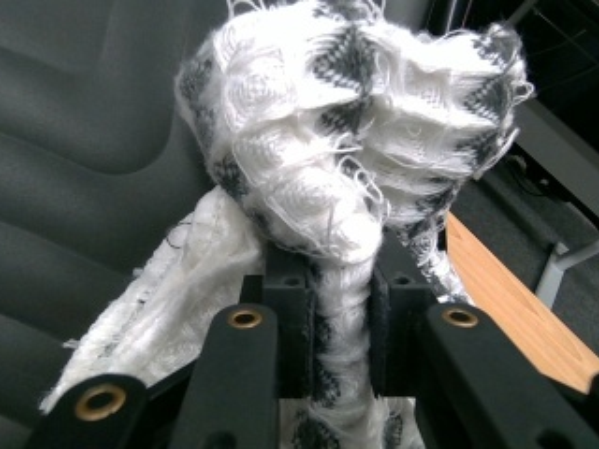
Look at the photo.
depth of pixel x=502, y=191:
172.9 cm.
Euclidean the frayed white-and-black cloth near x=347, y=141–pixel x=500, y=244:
162.6 cm.
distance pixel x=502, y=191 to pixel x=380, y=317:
186.0 cm.
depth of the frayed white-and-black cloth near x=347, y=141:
8.7 cm.
